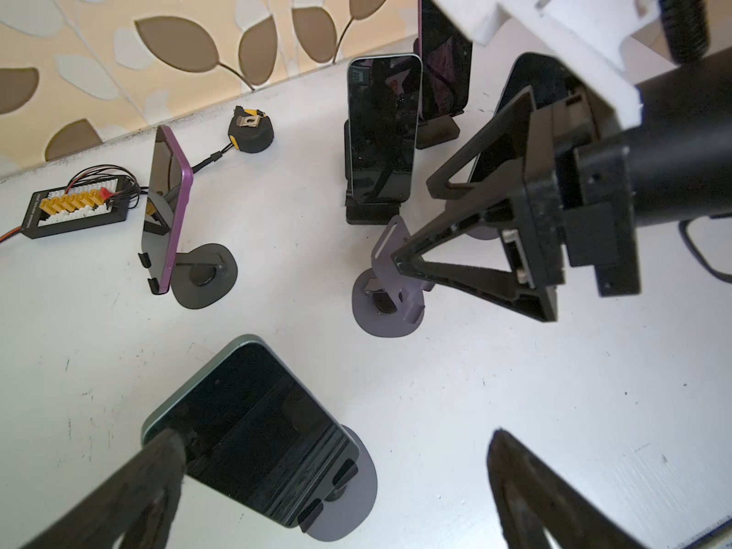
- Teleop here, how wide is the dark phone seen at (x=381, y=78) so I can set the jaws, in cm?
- 7.1 cm, roughly.
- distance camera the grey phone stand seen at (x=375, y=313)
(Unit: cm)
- 35.2 cm.
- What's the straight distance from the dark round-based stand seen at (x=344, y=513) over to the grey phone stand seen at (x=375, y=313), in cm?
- About 18.0 cm, straight-line.
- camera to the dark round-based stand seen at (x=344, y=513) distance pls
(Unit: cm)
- The camera is 27.3 cm from the dark round-based stand seen at (x=344, y=513).
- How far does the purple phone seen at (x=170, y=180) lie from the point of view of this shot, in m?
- The purple phone seen at (x=170, y=180) sits about 0.262 m away.
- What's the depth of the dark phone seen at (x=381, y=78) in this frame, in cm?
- The camera is 29.2 cm from the dark phone seen at (x=381, y=78).
